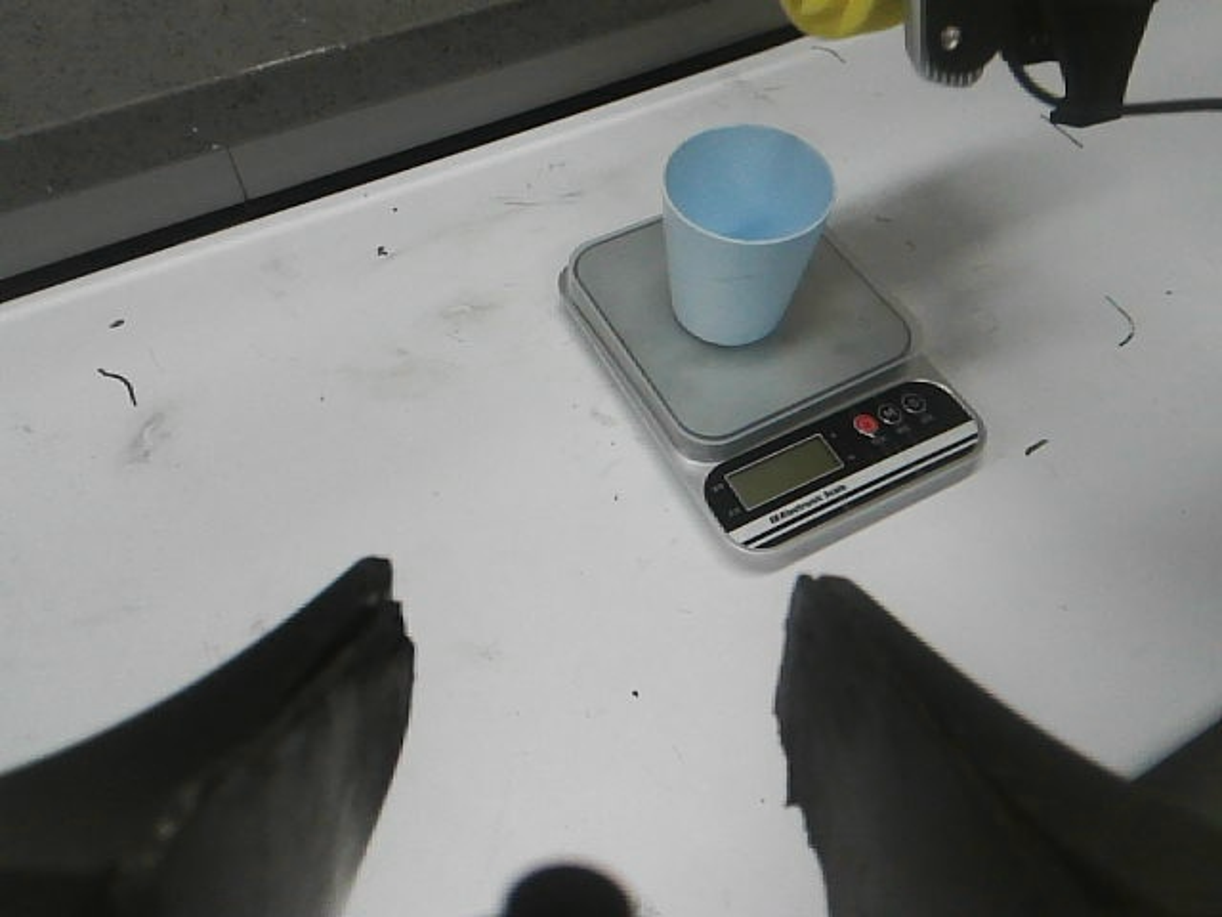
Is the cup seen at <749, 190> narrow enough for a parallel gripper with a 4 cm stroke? no
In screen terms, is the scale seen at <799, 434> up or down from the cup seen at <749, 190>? down
